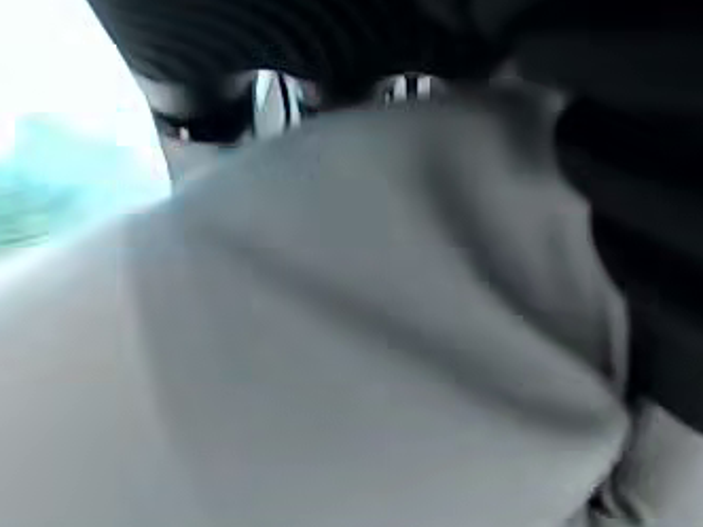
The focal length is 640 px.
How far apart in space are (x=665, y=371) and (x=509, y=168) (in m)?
0.033

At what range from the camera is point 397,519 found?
80mm

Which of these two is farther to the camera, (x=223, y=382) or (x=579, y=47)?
(x=223, y=382)

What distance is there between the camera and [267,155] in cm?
9.6

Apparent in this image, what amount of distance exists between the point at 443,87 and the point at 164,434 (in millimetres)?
63

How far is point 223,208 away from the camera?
0.308ft

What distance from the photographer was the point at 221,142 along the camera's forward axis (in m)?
0.125

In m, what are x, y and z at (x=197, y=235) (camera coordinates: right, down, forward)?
(-0.021, -0.003, 0.093)

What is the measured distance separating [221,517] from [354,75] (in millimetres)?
66

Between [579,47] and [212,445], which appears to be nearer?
[579,47]

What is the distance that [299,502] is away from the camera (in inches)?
3.17

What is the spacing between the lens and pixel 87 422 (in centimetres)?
8.6

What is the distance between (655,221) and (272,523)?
0.190 feet

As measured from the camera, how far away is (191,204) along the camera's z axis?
3.75 inches

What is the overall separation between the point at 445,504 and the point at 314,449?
0.74 inches

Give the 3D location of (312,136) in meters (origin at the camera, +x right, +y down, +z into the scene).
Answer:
(-0.005, -0.017, 0.095)

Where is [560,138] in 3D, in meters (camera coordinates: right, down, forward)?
(0.021, -0.013, 0.067)

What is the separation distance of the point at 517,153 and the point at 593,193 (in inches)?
0.85

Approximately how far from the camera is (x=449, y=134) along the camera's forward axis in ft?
0.294

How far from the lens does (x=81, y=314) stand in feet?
0.300

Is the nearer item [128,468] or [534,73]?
[534,73]
